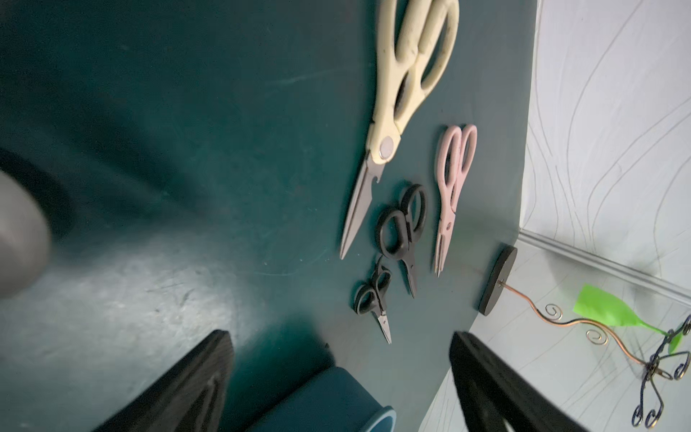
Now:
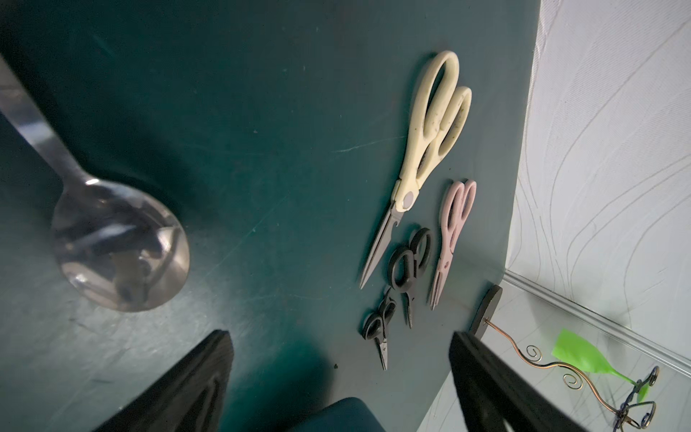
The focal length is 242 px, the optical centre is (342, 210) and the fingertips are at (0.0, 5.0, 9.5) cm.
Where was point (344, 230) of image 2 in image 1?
[307, 189]
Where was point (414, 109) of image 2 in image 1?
[380, 23]
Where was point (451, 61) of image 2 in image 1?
out of view
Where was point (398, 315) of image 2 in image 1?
[396, 284]
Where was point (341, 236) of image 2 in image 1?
[303, 197]
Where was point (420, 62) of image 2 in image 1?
out of view
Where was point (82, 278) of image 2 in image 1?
out of view
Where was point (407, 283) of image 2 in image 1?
[402, 249]
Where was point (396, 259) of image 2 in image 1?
[384, 223]
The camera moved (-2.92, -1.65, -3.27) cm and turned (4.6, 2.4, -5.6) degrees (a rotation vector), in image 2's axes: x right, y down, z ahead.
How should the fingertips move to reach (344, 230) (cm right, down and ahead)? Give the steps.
Match in image 1: (307, 189)
Lens distortion: small
With the camera's turn undone = (307, 189) rotated by (-4.6, -2.4, 5.6) degrees = (298, 205)
Shift in x = 298 - 344 = -46 px
Pixels from centre = 298 - 342 = -44 px
Depth = (focal length * move right - pixels from centre * move ahead) / shift = (242 * (-2.92) - (-44) * (-3.27)) / (-46) = (-706.64 - 143.88) / (-46) = -850.52 / (-46) = 18.5 cm
Right of the camera = (x - centre x) * depth / focal length = (344 - 342) * 18.5 / 242 = 0.2 cm
Down from the camera = (y - centre y) * depth / focal length = (230 - 210) * 18.5 / 242 = 1.5 cm
Offset = (right, down, depth) - fingertips = (0.2, 1.5, 18.5) - (0.0, 5.0, 9.5) = (0.2, -3.5, 9.0) cm
Would closing now pinch that exact spot? no
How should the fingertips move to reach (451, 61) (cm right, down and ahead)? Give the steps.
Match in image 1: out of view, so can't triangulate
Depth by eye: about 18.6 cm
Right of the camera: about 8.4 cm
Down from the camera: about -10.7 cm
Offset = (right, down, depth) - fingertips = (8.4, -10.7, 18.6) - (0.0, 5.0, 9.5) = (8.4, -15.7, 9.1) cm
Would closing now pinch that exact spot? no
